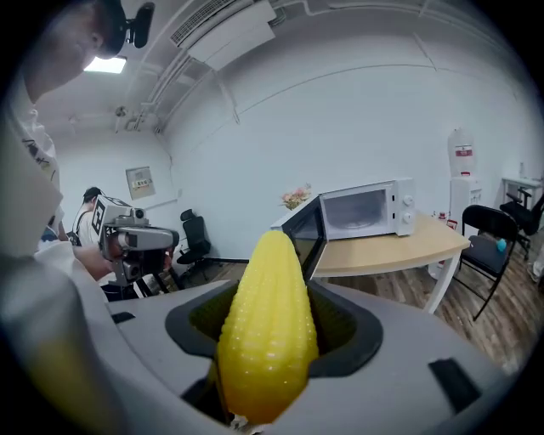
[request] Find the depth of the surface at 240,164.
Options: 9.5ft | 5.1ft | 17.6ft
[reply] 5.1ft
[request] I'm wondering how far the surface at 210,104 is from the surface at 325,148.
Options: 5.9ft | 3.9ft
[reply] 5.9ft
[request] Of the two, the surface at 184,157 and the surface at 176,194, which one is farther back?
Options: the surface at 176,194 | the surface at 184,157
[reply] the surface at 176,194
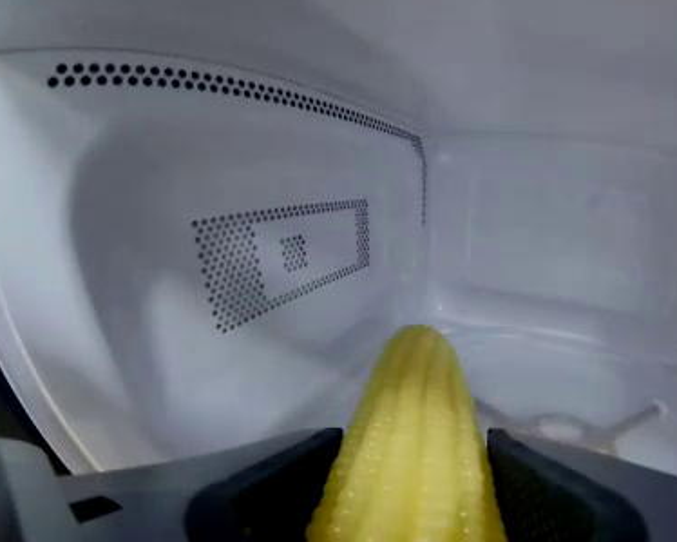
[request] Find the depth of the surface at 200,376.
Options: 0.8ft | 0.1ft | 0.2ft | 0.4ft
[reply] 0.4ft
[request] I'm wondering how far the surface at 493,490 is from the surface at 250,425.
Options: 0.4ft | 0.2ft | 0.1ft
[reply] 0.4ft
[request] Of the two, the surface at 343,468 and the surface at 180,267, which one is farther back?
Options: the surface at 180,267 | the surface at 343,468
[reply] the surface at 180,267
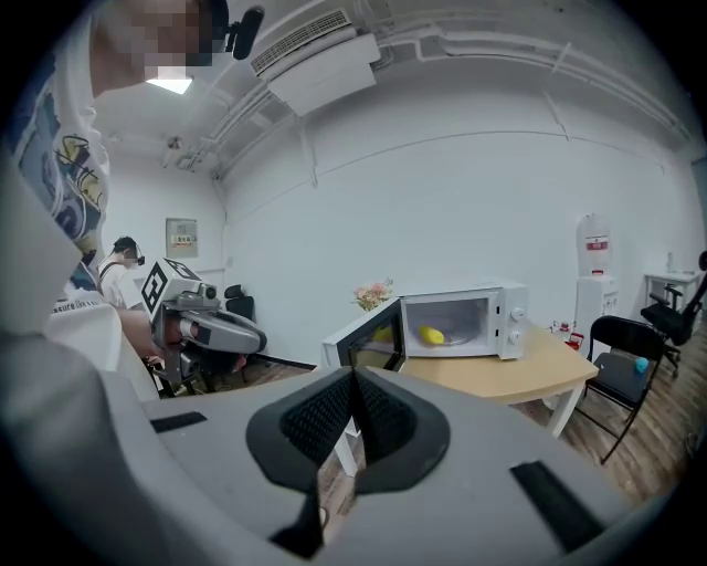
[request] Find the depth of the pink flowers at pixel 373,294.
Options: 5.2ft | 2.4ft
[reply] 2.4ft
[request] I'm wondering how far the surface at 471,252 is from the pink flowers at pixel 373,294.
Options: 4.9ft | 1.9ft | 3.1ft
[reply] 3.1ft
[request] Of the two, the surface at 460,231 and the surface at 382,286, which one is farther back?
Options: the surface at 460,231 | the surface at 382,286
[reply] the surface at 460,231
